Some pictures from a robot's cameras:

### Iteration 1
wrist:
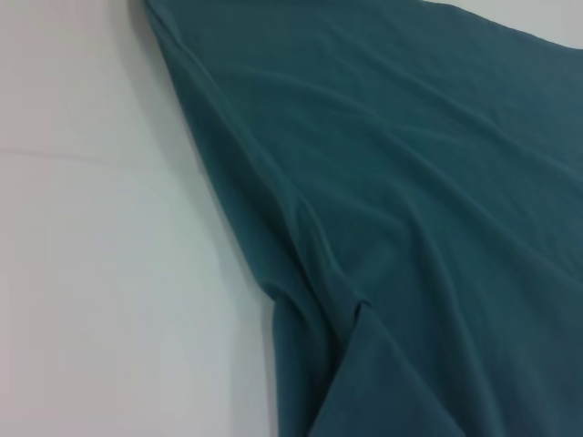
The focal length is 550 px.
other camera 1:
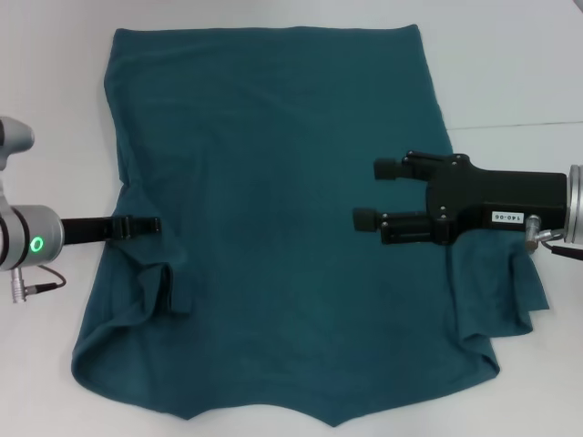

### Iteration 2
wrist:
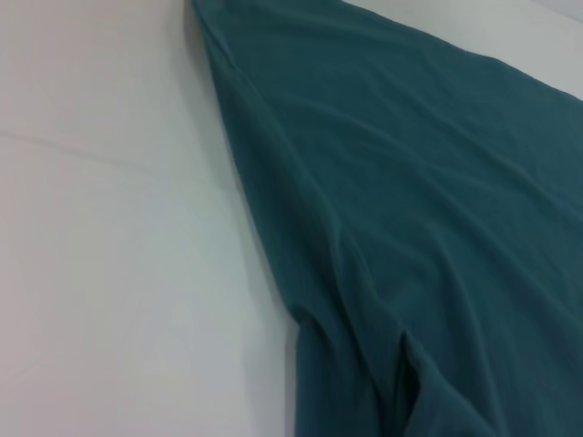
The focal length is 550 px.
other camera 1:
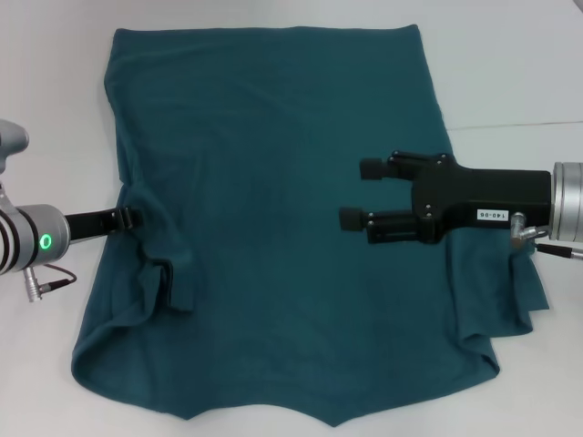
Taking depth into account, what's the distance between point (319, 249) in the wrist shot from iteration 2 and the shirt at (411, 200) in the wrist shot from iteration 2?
9.6 cm
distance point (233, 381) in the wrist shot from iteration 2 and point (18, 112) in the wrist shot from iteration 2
17.2 cm
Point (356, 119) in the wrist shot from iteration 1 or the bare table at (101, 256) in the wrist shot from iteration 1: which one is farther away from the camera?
point (356, 119) in the wrist shot from iteration 1
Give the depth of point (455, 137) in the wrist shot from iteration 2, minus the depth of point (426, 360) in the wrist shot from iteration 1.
17.8 cm
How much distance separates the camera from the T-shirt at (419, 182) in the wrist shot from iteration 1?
35.2 cm
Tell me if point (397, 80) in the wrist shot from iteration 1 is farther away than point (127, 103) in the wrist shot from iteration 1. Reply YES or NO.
YES
